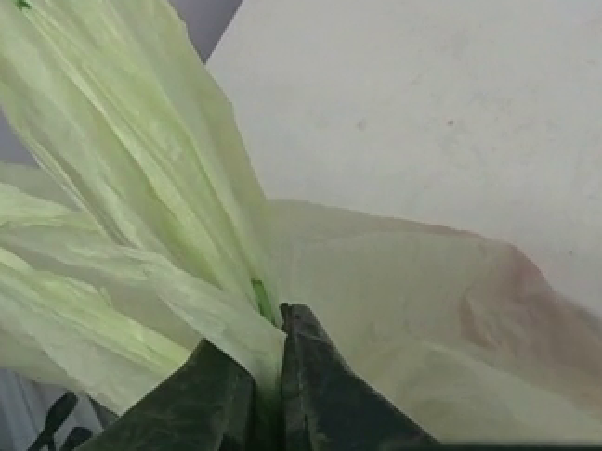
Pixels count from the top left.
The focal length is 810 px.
pixel column 77, row 435 to the handle at column 62, row 36 dist (millimetres): 528
far object the handle at column 62, row 36 vs pixel column 372, row 420: handle at column 62, row 36
deeper of pixel column 77, row 435 and pixel column 188, row 385: pixel column 77, row 435
